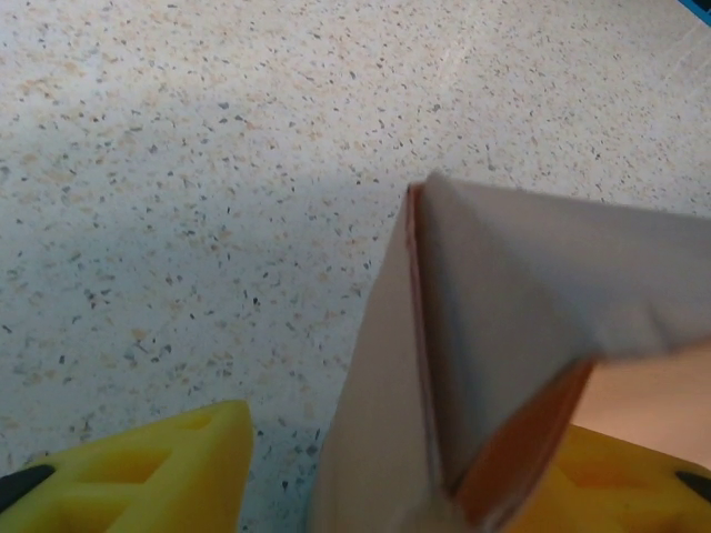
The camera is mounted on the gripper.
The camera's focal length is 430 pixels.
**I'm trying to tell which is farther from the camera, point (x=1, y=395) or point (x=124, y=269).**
Point (x=124, y=269).

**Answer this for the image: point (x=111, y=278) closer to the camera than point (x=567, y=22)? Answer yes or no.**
Yes.

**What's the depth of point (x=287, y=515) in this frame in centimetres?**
11.7 cm.

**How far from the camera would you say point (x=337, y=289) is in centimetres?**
15.6 cm.

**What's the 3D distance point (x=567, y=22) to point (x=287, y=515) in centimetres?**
38.0 cm.

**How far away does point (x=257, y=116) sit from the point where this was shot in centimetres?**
18.8 cm.

